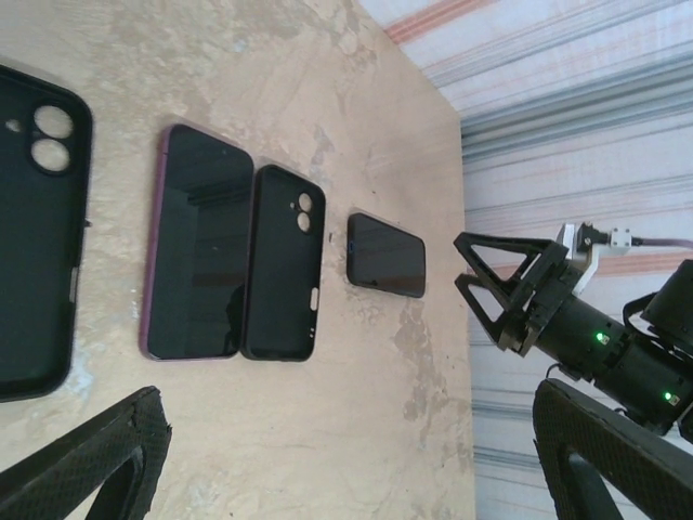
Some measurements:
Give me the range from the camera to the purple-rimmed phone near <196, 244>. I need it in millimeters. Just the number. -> 270
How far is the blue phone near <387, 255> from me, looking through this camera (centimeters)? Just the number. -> 46.1
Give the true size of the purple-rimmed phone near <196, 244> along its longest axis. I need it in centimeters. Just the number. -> 14.7
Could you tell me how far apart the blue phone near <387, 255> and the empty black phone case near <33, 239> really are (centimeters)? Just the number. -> 32.7
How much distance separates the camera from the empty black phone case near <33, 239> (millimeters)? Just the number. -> 200
